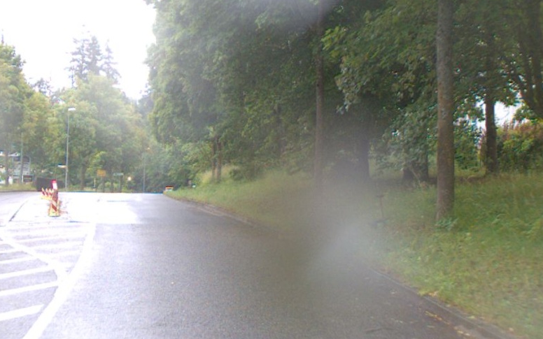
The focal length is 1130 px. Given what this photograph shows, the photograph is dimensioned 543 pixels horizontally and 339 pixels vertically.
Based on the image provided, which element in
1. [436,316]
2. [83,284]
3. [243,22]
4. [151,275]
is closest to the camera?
[436,316]

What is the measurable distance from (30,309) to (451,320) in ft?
12.9

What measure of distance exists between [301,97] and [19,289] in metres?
22.8

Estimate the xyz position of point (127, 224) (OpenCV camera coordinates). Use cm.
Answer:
(-316, 115, 2466)

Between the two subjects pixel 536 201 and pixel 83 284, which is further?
pixel 536 201

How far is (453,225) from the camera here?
17417 millimetres

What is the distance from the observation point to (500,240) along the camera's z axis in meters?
14.9

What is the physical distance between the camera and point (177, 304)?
1121 centimetres

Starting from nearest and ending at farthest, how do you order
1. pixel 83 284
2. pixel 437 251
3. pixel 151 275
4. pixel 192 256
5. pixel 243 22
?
pixel 83 284 < pixel 151 275 < pixel 437 251 < pixel 192 256 < pixel 243 22

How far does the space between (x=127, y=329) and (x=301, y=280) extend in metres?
4.29

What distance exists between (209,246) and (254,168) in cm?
2994

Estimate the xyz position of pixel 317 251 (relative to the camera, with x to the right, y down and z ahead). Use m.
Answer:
(0.74, 1.25, 18.24)

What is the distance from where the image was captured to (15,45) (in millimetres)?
73378

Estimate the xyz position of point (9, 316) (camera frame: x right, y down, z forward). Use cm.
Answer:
(-236, 127, 1012)

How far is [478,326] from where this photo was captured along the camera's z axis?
9938 mm

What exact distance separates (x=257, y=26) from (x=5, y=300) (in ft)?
65.0

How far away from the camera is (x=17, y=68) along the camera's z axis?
74257 millimetres

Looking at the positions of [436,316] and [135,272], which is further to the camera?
[135,272]

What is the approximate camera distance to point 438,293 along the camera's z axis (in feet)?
38.2

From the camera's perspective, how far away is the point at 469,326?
10175 millimetres

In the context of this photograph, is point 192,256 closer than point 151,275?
No

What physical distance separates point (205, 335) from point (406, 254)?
571 centimetres

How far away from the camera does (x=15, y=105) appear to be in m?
72.7
